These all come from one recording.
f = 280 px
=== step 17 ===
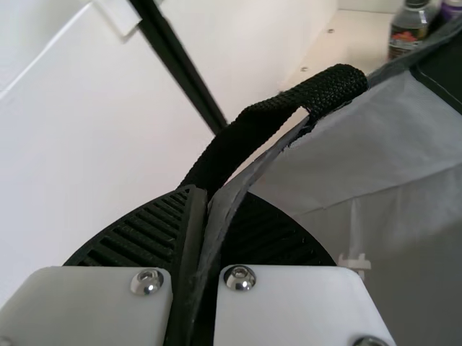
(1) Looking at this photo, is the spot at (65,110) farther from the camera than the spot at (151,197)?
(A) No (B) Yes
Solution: (A)
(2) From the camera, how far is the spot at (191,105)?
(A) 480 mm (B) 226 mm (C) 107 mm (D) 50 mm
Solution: (A)
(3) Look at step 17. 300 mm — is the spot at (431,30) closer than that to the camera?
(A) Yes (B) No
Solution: (B)
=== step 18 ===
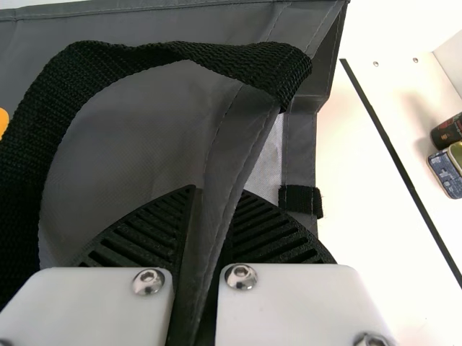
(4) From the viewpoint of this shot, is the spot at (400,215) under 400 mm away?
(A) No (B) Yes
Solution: (A)
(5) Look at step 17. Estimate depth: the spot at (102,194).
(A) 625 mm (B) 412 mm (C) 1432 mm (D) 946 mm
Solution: (B)
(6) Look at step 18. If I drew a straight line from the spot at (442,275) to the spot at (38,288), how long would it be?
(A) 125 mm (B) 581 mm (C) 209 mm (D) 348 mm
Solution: (B)
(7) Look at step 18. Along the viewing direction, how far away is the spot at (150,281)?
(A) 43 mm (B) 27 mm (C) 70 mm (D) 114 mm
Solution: (C)
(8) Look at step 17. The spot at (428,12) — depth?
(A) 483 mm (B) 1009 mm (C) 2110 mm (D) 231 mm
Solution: (A)
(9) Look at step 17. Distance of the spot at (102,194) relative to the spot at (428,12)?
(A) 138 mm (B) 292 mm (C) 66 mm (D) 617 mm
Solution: (D)
